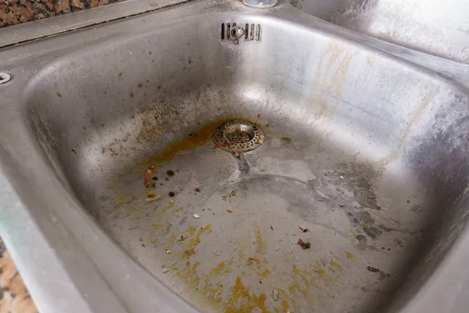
**Question:** Find the distance between the drain strainer near (238,136) and the camera. Report lengths in cm.
**Answer:** 63.3

**Question:** Find the distance between the point at (187,263) and the camera. Report lengths in cm.
**Answer:** 48.2

**Question:** Find the distance between the point at (332,235) and the camera. Report lengths in cm.
**Answer:** 51.0

**Question:** Find the distance between the point at (408,31) and the camera. Report lengths in cm.
**Answer:** 76.4

